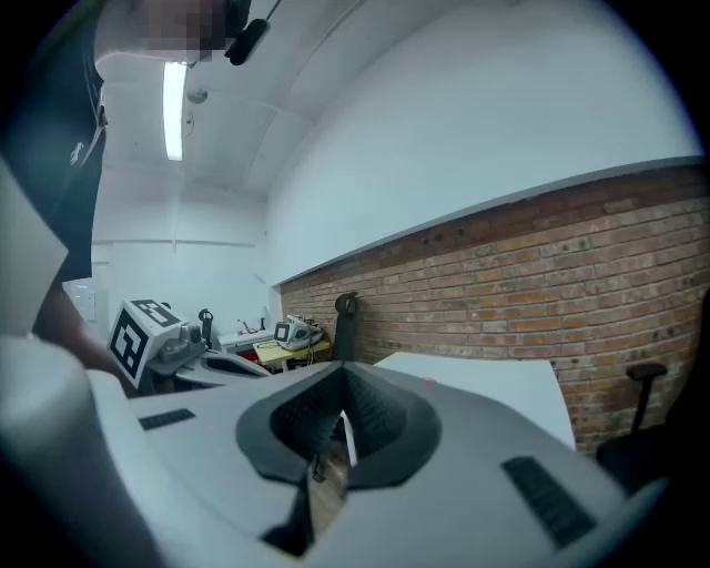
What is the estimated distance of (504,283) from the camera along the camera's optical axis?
1.889 ft

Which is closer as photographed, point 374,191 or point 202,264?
point 374,191

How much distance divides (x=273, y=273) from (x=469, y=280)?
222.5 centimetres

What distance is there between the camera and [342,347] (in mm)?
1039

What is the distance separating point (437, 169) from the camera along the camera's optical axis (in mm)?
637

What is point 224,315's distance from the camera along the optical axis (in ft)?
6.198

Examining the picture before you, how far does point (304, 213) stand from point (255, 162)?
1.296 meters

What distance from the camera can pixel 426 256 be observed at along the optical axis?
846mm

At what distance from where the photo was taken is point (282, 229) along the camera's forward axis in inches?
76.76

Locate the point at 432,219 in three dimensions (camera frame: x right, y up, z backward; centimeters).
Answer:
(35.1, 28.5, -68.2)

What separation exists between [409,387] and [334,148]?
5.330 feet

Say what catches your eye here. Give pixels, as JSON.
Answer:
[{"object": "table", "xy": [499, 382]}]

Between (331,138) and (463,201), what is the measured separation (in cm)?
131.0

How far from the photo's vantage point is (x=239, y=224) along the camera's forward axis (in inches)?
85.39

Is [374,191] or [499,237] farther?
[374,191]

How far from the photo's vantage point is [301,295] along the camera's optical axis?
6.217 ft

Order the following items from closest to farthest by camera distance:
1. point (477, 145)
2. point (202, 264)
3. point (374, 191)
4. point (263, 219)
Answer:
1. point (477, 145)
2. point (374, 191)
3. point (202, 264)
4. point (263, 219)

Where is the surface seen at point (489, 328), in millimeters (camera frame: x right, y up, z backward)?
(609, -205, -616)
